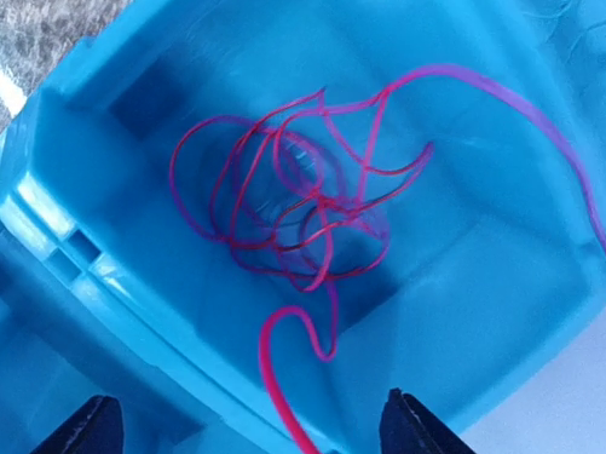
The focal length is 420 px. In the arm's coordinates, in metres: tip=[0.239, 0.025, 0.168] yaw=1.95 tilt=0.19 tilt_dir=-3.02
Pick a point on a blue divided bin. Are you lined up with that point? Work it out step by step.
Blue divided bin: at (69, 287)
Going straight down, the gripper lands at: (239, 231)
Offset right in the image ≈ -0.059 m
Offset up in the image ≈ 0.016 m (measured parallel to the ground, though from here the point appears below the landing spot)
Image right, in the arm's axes = (cos(yaw), sin(yaw)) = (cos(1.95), sin(1.95)) = (-0.370, 0.929)
Image up, in the arm's axes = (-sin(yaw), cos(yaw)) = (-0.929, -0.370)
Move = offset right * image right + offset up * image up = -0.059 * (-0.370, 0.929) + 0.016 * (-0.929, -0.370) = (0.007, -0.061) m
Target = tip + move = (0.239, 0.025) + (0.007, -0.061) = (0.246, -0.036) m
Length of the move = sqrt(0.007^2 + (-0.061)^2) = 0.061 m
Lined up (within 0.02 m)? 0.061 >= 0.02, so no
